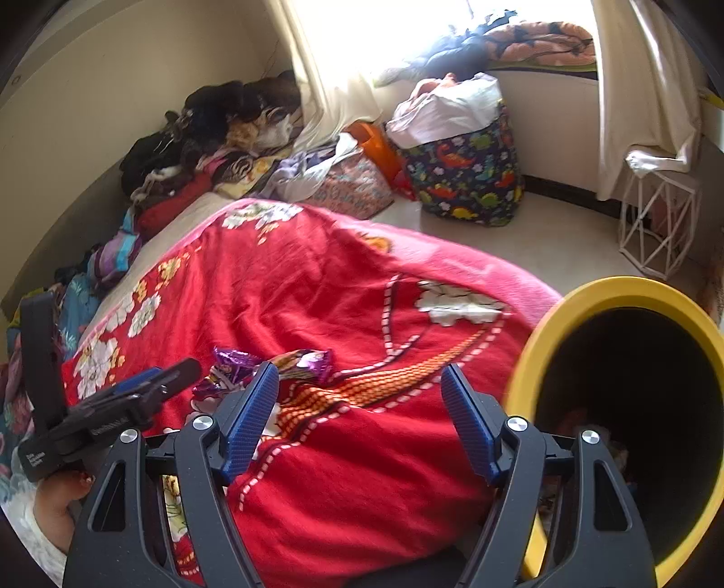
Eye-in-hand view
Can you tell how far point (x=393, y=313) is from the camera? I need it in cm. -> Approximately 25cm.
Point (x=288, y=198) is how far from point (x=380, y=95)? I need it in cm. -> Approximately 84cm.
Which of point (x=380, y=95) and point (x=274, y=278) is the camera farther from? -> Point (x=380, y=95).
